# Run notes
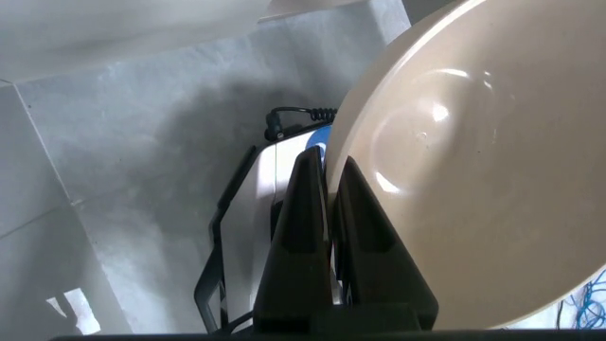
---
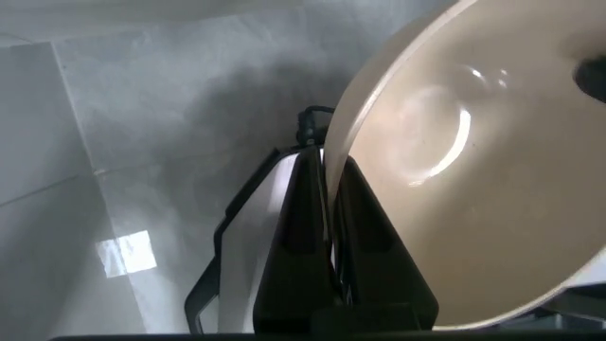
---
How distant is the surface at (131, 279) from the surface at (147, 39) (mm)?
505

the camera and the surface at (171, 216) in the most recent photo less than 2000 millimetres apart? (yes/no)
yes

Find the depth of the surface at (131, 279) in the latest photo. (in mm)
683

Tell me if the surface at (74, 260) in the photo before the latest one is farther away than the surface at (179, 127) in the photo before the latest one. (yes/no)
no

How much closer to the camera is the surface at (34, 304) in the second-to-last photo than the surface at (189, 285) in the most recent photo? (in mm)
276

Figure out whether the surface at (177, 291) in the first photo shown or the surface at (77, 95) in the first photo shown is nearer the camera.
surface at (77, 95) in the first photo shown

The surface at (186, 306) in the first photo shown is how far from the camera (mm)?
750

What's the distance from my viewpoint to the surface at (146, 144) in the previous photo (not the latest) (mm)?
656

